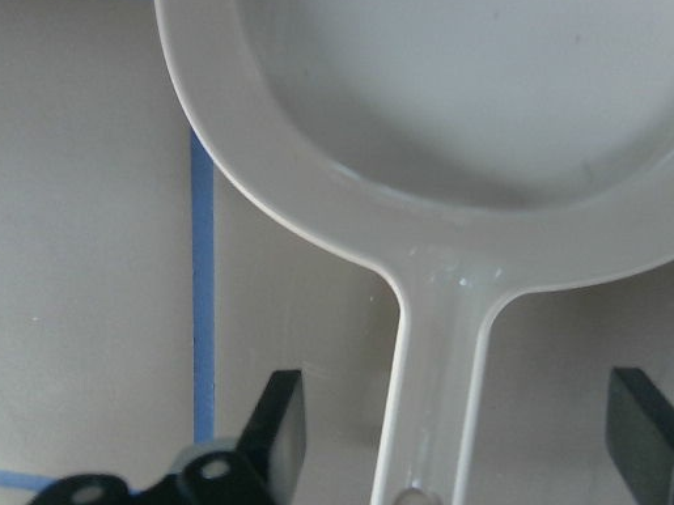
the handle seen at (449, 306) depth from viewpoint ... 216 mm.
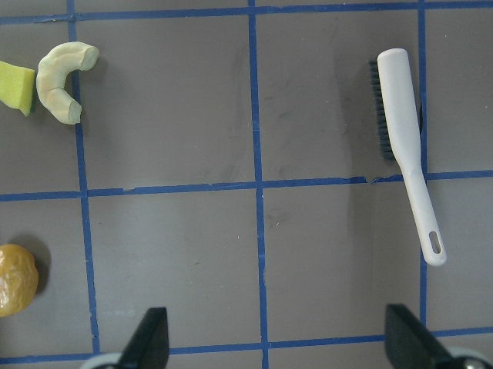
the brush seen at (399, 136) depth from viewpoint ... 455 mm.
